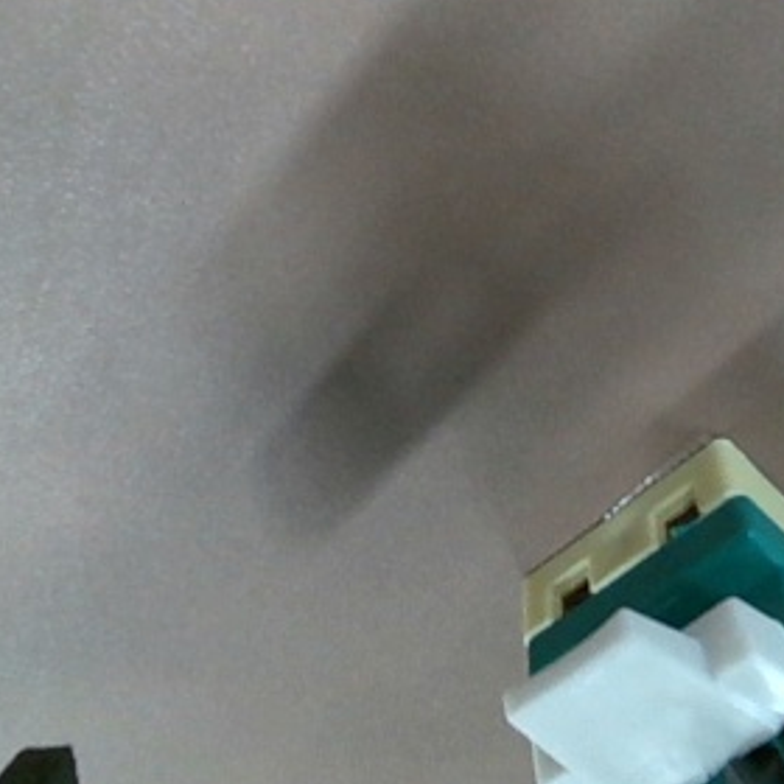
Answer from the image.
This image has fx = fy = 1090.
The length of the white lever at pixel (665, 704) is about 0.04 metres.
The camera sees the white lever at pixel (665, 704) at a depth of 0.14 metres.
